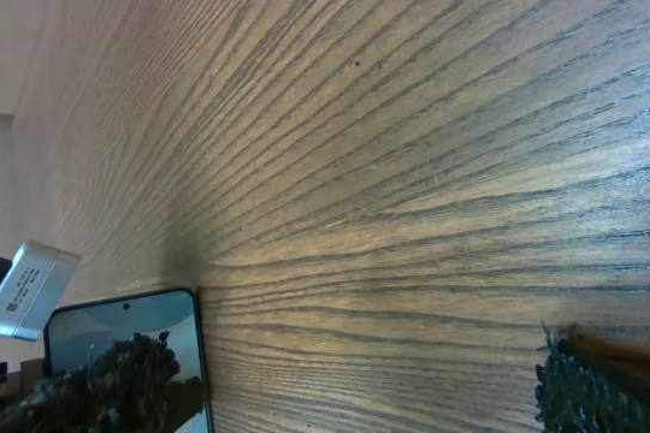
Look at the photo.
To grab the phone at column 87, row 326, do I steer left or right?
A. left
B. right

A

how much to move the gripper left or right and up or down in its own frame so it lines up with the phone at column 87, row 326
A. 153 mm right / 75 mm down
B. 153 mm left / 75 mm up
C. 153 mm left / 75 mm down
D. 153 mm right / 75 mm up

C

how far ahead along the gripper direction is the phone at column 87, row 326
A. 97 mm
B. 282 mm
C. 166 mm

A

